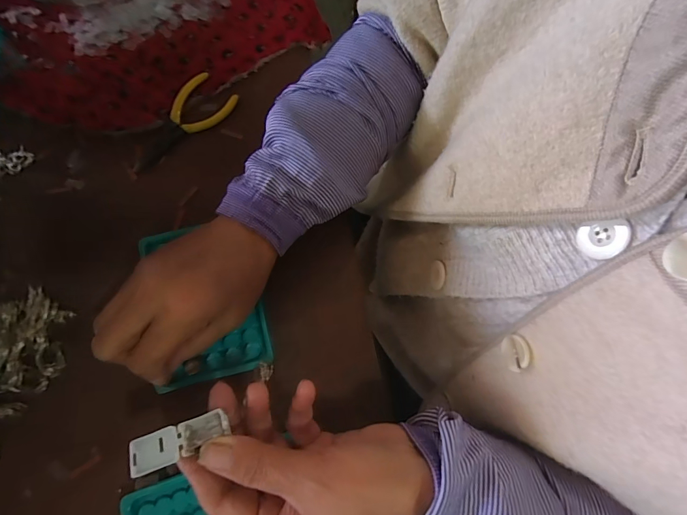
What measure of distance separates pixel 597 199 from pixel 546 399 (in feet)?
0.374

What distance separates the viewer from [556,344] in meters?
0.207

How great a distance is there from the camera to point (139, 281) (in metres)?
0.248

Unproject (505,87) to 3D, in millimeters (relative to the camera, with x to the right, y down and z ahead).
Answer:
(96, -100, 220)

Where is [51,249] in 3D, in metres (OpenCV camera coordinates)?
(-0.252, -0.007, 0.321)

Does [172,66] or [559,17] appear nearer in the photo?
[559,17]

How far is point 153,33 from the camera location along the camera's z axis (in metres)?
0.408

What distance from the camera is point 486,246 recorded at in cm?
25.3

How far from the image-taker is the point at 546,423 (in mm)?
214

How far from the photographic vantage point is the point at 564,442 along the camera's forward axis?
20.4 cm

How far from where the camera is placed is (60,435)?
284mm

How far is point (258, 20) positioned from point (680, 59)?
390mm

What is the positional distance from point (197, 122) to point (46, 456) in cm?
31.0

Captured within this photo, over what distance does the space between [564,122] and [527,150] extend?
0.074ft

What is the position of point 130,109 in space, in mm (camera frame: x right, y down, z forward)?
(-209, -146, 366)

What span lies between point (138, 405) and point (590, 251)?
12.97 inches

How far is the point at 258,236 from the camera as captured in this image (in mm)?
278

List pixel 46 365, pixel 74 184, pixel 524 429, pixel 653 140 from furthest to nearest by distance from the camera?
1. pixel 74 184
2. pixel 46 365
3. pixel 524 429
4. pixel 653 140

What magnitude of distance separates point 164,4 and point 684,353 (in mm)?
542

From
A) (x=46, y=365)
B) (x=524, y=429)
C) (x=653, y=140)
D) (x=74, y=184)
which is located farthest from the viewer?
(x=74, y=184)

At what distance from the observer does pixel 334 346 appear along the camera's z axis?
30.6 cm

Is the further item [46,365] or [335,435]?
[46,365]

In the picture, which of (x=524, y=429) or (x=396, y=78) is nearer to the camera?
(x=524, y=429)
